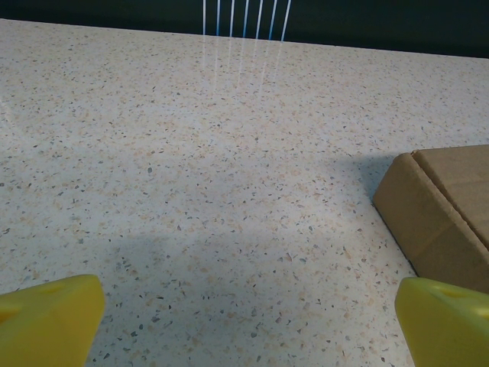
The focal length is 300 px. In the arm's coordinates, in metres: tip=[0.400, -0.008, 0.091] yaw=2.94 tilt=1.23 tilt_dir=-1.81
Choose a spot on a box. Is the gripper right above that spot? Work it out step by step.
Box: at (432, 195)
Going straight down, the gripper lands at: (229, 356)
Offset right in the image ≈ 0.110 m
Offset up in the image ≈ 0.077 m
Image right, in the arm's axes = (cos(yaw), sin(yaw)) = (cos(2.94), sin(2.94)) = (-0.980, 0.200)
Image up, in the arm's axes = (-sin(yaw), cos(yaw)) = (-0.200, -0.980)
Move = offset right × image right + offset up × image up = 0.110 × (-0.980, 0.200) + 0.077 × (-0.200, -0.980) = (-0.123, -0.053) m
Target = tip + move = (0.400, -0.008) + (-0.123, -0.053) = (0.277, -0.061) m
Length of the move = √((-0.123)² + (-0.053)²) = 0.134 m
Lined up (within 0.02 m)? 0.134 ≥ 0.02, so no
